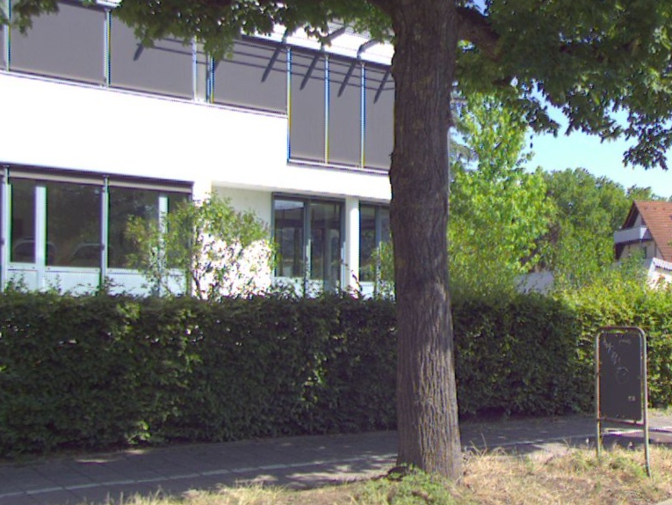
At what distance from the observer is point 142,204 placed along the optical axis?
1479 centimetres

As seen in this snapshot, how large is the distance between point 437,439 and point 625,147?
4479 mm

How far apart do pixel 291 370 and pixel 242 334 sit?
0.75m

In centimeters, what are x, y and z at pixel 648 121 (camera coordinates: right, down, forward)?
(391, -156, 1080)

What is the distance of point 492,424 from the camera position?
438 inches

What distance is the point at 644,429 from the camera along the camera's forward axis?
1076 centimetres

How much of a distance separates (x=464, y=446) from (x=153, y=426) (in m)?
3.30

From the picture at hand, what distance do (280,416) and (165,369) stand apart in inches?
57.1

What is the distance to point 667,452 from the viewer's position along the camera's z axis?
8.84 metres

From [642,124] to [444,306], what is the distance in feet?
10.9

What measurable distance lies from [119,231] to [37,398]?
22.2 ft

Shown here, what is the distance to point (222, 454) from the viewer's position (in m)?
8.69

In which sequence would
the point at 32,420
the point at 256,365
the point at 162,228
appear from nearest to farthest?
1. the point at 32,420
2. the point at 256,365
3. the point at 162,228

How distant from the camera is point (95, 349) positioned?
28.3 ft

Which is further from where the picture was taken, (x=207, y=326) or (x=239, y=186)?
(x=239, y=186)

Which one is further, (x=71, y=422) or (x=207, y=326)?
(x=207, y=326)

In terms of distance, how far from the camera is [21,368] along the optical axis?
27.2ft

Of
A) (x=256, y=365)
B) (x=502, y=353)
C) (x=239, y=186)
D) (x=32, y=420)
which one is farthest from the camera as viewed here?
(x=239, y=186)

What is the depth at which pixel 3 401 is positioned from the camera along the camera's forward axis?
8.16 m

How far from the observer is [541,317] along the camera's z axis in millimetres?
11698

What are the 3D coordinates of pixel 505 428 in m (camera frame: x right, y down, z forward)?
(2.12, 2.10, 10.66)

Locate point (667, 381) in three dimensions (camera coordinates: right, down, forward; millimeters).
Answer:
(5157, 1913, 13208)

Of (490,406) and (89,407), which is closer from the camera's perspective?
(89,407)
